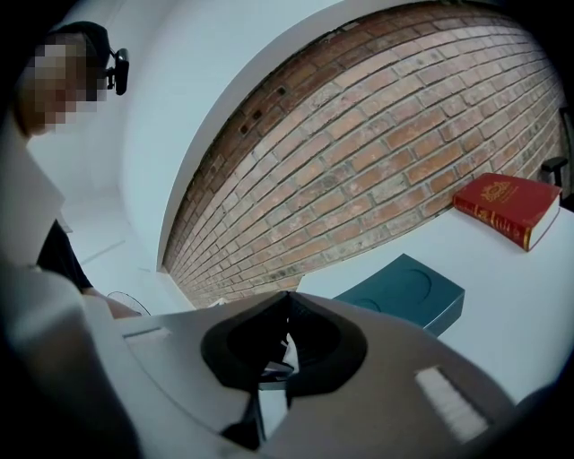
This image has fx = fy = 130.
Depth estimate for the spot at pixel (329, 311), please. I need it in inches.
2.9 in
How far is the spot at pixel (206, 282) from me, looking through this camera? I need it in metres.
1.039 m
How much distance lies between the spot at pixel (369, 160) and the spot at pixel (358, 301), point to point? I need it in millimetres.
368 mm
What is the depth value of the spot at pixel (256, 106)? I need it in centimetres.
38.6 cm
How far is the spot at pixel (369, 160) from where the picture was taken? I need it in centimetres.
33.8 cm
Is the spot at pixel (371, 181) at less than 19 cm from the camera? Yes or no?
no
